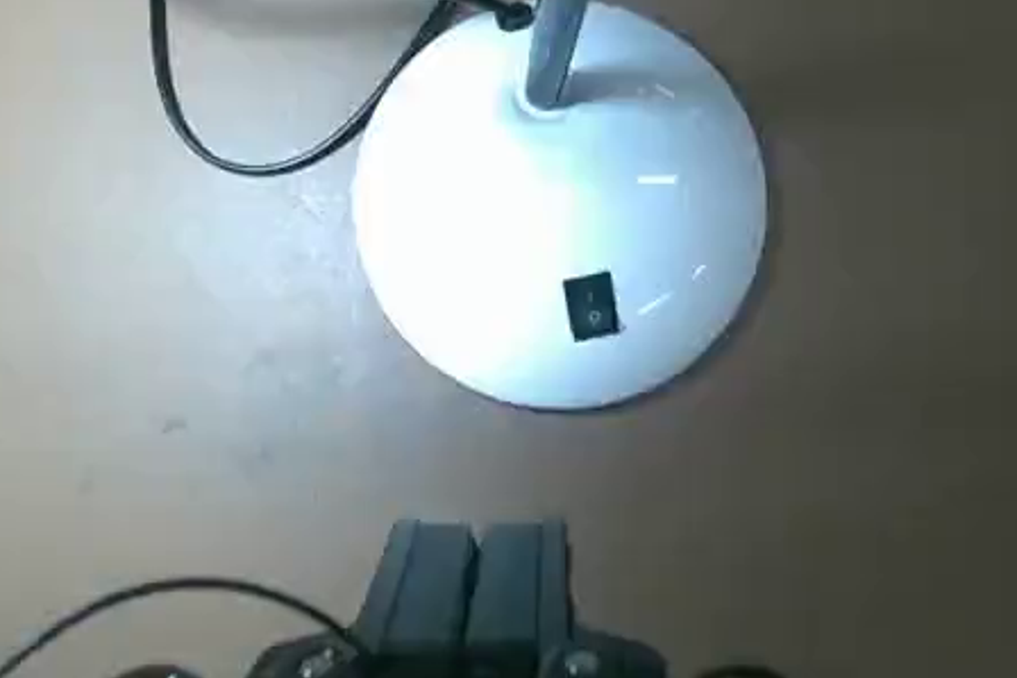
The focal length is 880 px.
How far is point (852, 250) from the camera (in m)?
0.307
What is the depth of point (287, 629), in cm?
29.5
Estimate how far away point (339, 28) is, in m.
0.305
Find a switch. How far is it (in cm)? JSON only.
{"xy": [589, 307], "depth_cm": 28.9}
